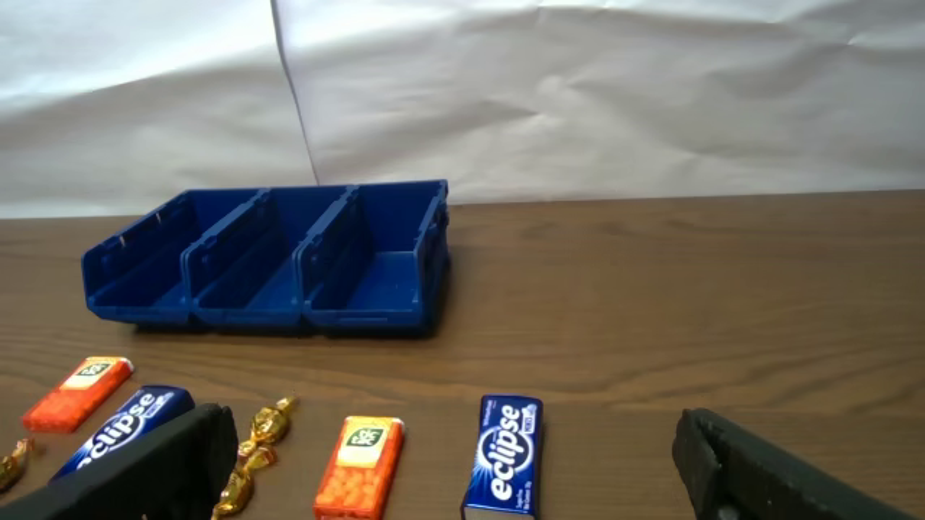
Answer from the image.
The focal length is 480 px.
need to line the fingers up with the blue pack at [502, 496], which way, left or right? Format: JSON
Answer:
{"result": "right"}
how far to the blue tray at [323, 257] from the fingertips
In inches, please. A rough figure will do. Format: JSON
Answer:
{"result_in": 13}
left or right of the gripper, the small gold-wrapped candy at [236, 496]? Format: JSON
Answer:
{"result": "left"}
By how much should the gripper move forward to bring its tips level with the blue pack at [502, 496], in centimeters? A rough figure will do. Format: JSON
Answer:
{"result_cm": 8}
